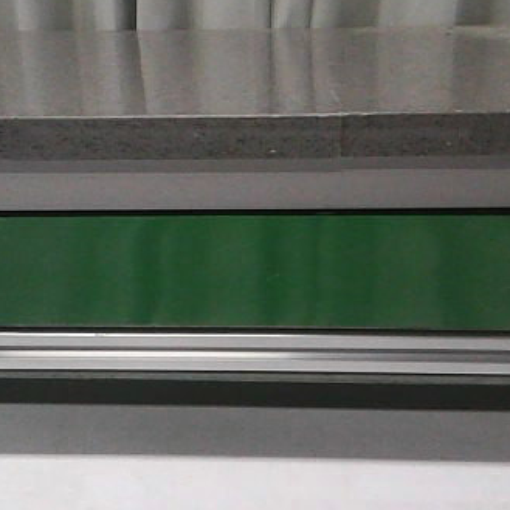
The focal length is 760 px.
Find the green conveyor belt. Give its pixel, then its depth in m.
(382, 272), 0.405 m
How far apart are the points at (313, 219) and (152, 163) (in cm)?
24.9
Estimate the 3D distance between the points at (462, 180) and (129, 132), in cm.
29.6
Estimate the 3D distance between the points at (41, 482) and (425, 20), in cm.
107.4
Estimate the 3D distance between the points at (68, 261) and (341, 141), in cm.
30.9
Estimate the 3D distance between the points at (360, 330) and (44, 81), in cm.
106.2
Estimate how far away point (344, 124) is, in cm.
64.0
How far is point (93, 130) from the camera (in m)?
0.654
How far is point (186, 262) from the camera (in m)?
0.431
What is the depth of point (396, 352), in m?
0.357
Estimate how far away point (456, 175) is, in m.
0.675
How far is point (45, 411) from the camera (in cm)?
41.5
